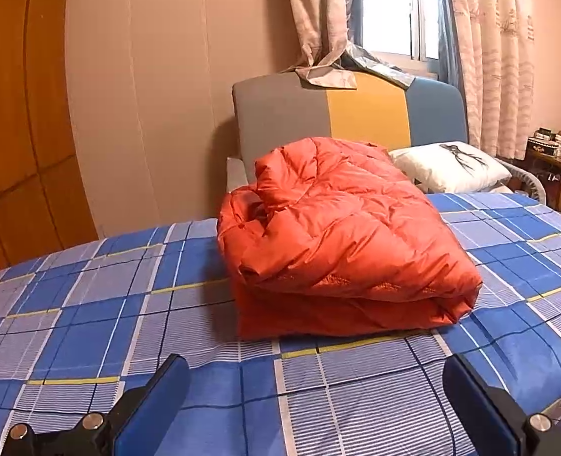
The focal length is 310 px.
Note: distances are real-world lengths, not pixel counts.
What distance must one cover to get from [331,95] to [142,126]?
96.3 centimetres

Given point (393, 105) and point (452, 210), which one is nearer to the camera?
point (452, 210)

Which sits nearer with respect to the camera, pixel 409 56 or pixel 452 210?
pixel 452 210

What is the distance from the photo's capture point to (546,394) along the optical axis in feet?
0.649

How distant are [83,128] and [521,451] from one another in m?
1.889

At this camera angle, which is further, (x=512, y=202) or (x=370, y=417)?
(x=512, y=202)

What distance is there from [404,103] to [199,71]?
3.273 ft

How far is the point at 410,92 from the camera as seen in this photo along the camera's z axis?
1.271 meters

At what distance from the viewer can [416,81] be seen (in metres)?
1.289

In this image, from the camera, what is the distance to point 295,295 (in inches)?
11.94

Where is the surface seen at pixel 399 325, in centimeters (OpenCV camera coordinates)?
(12.4, 10.0, 29.3)

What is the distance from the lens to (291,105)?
1223mm

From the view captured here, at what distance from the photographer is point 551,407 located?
197mm

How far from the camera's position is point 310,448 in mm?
197

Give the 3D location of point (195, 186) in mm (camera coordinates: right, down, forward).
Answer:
(-459, -230, 1626)

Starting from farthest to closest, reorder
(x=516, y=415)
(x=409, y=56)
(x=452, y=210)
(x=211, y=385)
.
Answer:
(x=409, y=56), (x=452, y=210), (x=211, y=385), (x=516, y=415)

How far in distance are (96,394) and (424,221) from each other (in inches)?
15.78

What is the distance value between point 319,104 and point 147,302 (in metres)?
1.097

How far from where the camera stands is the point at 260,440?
0.208 meters

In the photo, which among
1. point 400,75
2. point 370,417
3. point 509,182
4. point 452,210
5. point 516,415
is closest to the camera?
point 516,415

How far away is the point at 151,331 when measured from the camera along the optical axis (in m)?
0.343

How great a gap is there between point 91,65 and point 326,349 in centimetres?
177.2

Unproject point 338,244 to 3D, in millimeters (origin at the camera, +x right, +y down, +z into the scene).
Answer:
(49, 14, 257)
